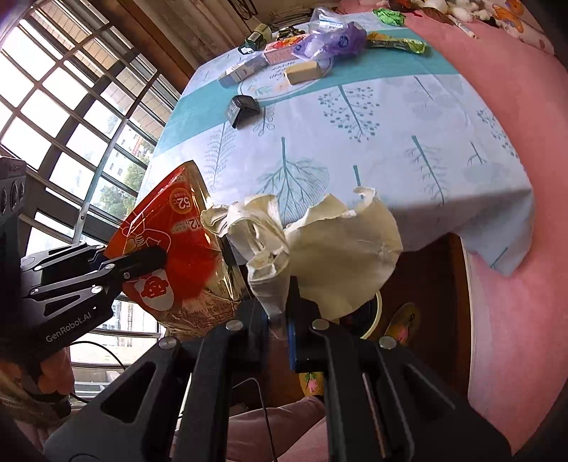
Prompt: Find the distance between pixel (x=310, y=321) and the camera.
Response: That's 82 mm.

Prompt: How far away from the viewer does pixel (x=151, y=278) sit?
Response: Its depth is about 144 mm.

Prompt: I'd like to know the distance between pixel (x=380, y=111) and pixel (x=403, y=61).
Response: My estimate is 160 mm.

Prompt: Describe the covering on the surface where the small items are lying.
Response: A white and teal tablecloth with a plant print

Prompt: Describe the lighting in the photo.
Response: Bright daylight comes through the window on the left, while the area under the table is darker.

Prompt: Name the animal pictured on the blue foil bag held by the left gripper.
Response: The foil bag is red, not blue.

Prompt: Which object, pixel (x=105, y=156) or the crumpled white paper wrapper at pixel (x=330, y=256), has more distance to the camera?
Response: Pixel (x=105, y=156), by depth.

